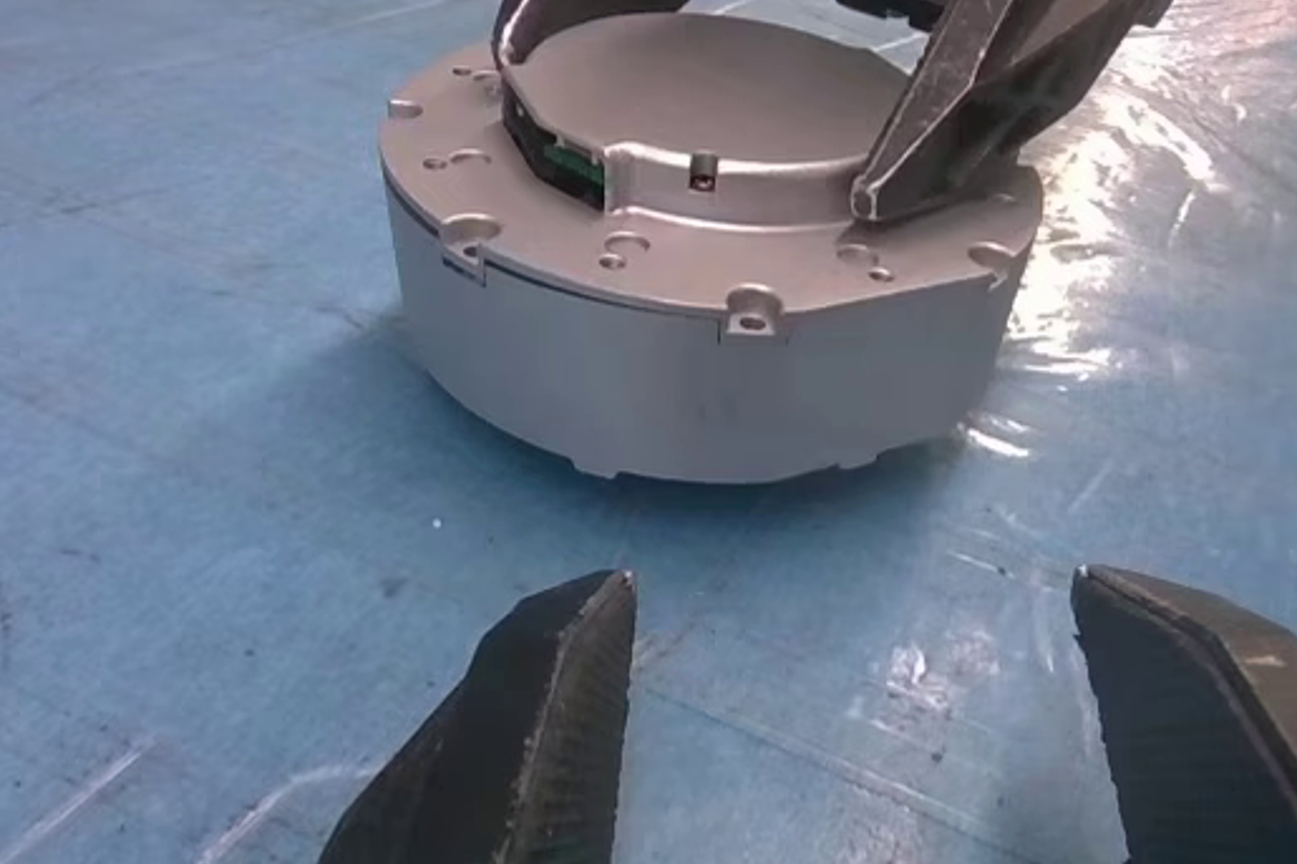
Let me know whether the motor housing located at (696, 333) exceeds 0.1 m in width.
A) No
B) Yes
A
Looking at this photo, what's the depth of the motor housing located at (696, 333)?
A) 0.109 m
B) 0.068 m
A
